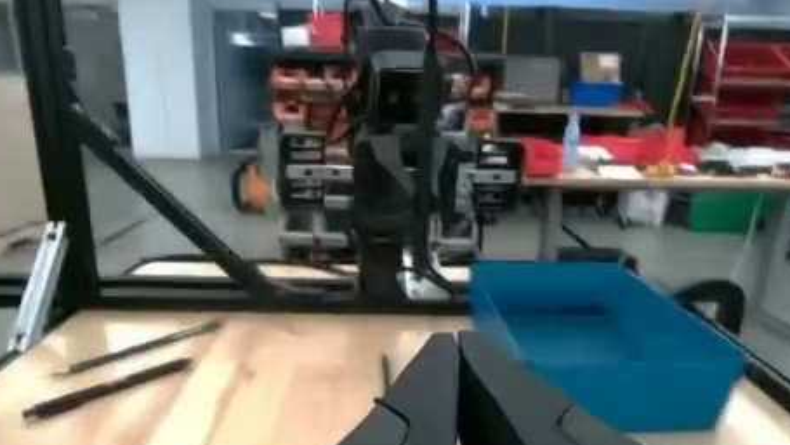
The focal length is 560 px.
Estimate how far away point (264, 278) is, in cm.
66.3
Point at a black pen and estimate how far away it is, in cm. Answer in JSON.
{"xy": [92, 393], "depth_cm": 47.7}
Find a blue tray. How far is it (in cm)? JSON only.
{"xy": [598, 332], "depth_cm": 64.0}
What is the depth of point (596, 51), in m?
4.220
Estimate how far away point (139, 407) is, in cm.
46.8
